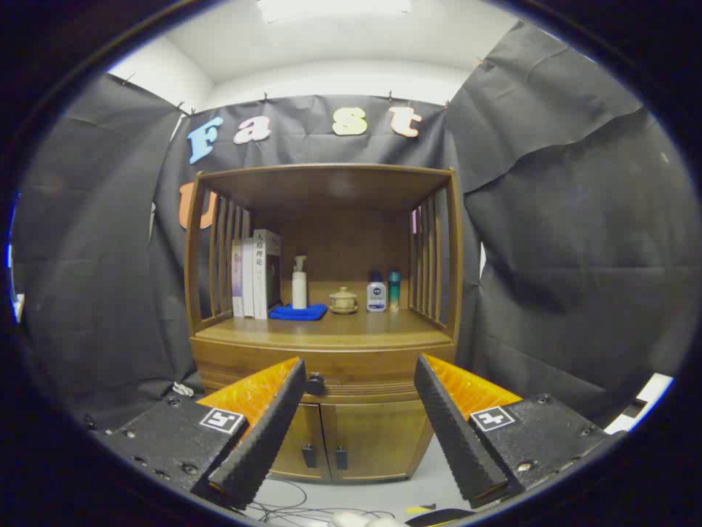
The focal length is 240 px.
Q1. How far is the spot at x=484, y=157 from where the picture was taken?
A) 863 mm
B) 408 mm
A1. A)

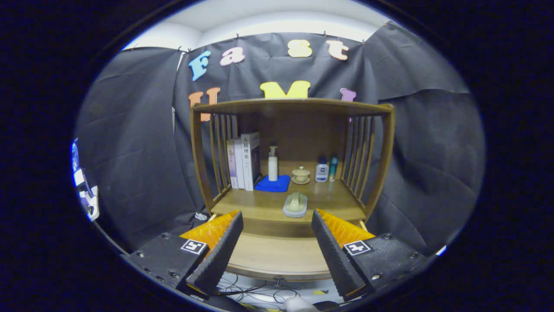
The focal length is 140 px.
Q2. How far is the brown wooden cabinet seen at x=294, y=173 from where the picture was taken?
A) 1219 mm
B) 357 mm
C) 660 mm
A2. C)

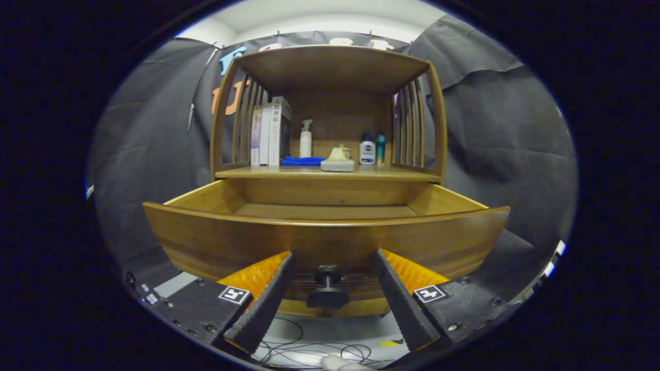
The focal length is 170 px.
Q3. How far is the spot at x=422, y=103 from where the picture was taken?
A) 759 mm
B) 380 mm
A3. B)

